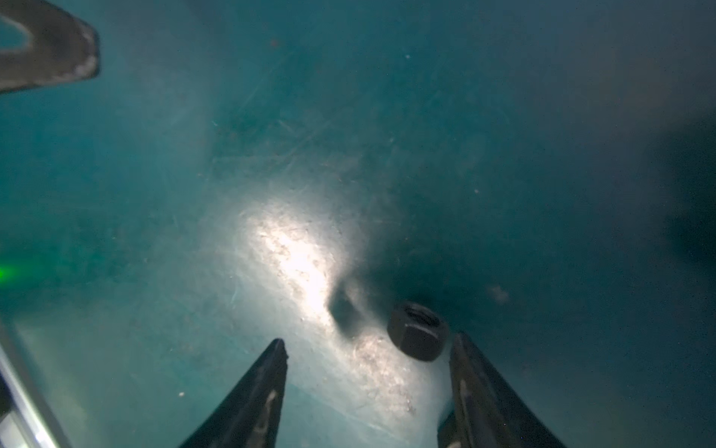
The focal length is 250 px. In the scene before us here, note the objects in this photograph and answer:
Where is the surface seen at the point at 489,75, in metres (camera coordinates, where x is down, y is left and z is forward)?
(-0.056, -0.054, 0.102)

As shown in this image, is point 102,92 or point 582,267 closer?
point 582,267

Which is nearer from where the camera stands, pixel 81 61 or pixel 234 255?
pixel 81 61

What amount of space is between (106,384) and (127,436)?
0.03m

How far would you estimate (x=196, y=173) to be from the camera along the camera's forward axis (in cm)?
13.1

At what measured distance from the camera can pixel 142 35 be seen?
13.2 centimetres

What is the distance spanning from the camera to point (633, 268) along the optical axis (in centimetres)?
9.7

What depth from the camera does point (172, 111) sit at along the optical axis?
0.430 feet

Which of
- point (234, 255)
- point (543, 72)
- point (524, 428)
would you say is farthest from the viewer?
point (234, 255)

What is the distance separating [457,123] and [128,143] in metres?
0.17

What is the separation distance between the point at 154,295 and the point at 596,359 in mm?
210

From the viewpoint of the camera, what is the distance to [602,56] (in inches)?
3.71

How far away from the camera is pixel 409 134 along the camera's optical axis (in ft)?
0.36

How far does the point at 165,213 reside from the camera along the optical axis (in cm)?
13.6

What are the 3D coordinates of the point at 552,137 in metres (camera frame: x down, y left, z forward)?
(-0.032, -0.077, 0.099)

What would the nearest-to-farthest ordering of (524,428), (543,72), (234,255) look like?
(524,428) < (543,72) < (234,255)

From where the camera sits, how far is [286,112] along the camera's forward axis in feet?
0.39

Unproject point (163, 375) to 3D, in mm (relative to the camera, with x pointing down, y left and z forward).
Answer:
(78, 108, 143)

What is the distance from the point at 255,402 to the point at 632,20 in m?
0.18

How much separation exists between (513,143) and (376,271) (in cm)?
7.5

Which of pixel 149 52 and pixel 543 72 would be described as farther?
pixel 149 52

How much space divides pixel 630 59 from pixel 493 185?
2.50 inches

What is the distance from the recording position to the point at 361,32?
0.11 m
